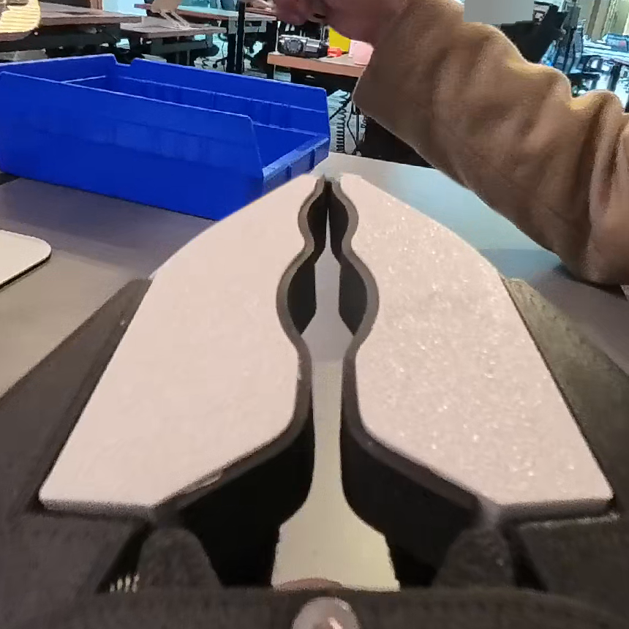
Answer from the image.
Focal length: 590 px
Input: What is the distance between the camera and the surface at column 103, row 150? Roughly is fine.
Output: about 52 centimeters
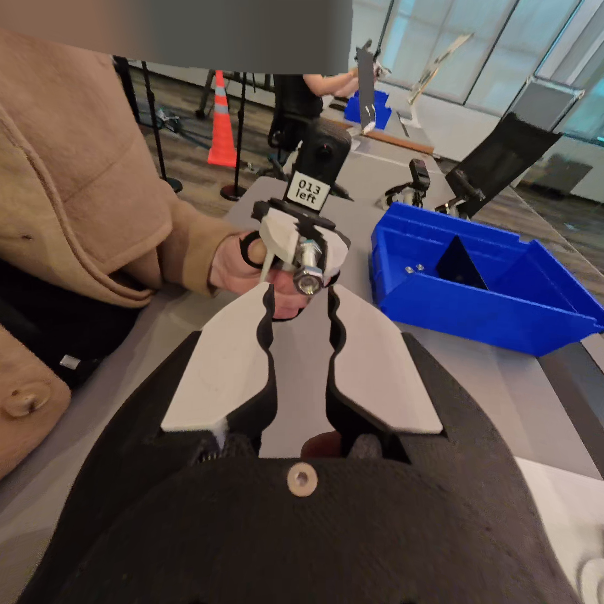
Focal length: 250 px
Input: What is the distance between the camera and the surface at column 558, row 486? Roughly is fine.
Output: about 27 centimeters
